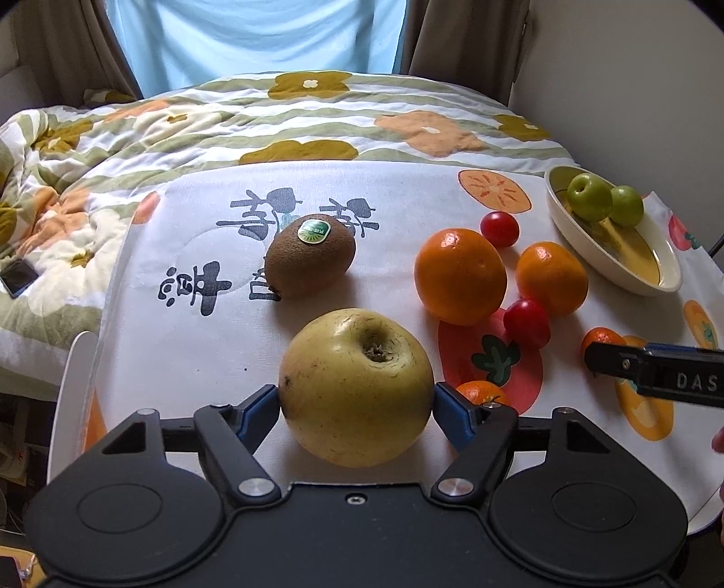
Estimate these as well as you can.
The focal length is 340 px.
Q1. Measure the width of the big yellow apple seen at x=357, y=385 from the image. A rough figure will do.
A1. Around 62mm, I'd say.

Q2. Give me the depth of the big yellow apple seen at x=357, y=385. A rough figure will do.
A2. The camera is 118mm from the big yellow apple seen at x=357, y=385.

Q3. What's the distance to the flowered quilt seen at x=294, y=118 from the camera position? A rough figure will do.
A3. Maybe 784mm.

